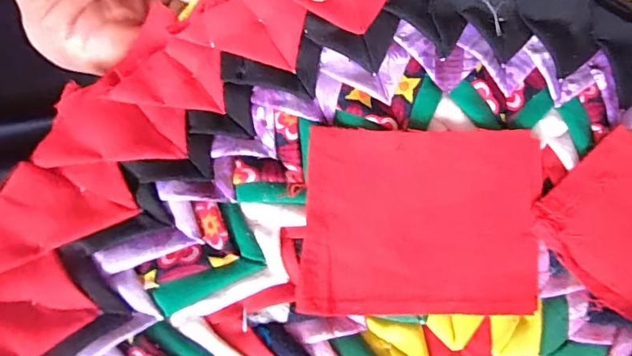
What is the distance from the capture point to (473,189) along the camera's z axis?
14.2 cm

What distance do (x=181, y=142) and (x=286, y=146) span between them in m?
0.033

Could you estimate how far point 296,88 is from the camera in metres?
0.149

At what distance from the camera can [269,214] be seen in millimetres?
155

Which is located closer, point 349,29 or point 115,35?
point 349,29

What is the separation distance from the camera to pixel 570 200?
13.7 cm

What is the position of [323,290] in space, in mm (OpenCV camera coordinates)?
(3, 33, 145)

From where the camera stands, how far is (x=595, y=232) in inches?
5.32

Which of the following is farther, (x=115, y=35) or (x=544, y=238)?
(x=115, y=35)

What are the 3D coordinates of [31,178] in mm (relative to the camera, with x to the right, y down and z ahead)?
(-83, -1, 158)

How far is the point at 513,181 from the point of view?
0.140 metres

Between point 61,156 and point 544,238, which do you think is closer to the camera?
point 544,238

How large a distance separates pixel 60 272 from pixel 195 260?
0.125ft

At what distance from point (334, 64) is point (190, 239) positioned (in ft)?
0.228

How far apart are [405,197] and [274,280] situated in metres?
0.047

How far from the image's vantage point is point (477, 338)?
14.5cm

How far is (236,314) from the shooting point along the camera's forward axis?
0.154 metres

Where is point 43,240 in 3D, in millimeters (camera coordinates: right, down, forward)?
(-79, 17, 158)

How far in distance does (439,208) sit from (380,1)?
65 mm

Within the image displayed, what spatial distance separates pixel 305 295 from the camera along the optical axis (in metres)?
0.145

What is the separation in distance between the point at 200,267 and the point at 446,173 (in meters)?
0.080
